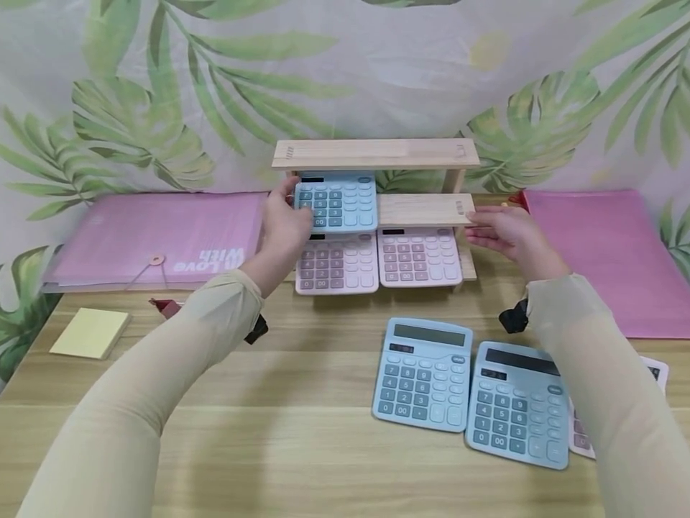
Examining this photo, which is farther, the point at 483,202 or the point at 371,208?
the point at 483,202

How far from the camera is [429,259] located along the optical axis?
509 millimetres

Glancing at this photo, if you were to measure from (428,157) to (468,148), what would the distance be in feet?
0.200

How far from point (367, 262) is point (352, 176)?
14.8 cm

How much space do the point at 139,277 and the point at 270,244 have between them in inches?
12.70

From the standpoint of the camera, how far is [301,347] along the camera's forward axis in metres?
0.509

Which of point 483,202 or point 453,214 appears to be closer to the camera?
point 453,214

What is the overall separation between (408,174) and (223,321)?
458 millimetres

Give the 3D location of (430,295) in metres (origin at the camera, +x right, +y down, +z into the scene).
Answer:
(0.138, 0.065, 0.548)

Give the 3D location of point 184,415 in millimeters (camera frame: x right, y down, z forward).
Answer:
(-207, 225, 469)

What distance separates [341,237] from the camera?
1.759 ft

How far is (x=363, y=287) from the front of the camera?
1.627ft

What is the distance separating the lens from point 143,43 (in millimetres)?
432

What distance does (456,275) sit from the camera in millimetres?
495

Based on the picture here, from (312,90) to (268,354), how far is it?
426 millimetres

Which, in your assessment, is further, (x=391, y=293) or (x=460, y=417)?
(x=391, y=293)

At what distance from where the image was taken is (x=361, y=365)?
48.1 cm

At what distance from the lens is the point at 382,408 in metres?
0.443

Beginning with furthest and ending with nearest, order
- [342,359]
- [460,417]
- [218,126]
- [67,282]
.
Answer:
[67,282]
[218,126]
[342,359]
[460,417]

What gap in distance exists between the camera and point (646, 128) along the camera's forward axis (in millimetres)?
524

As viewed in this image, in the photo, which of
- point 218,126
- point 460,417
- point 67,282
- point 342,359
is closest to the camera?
point 460,417

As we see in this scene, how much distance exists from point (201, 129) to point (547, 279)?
53.4 centimetres

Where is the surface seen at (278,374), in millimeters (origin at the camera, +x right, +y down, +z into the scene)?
(-90, 177, 488)
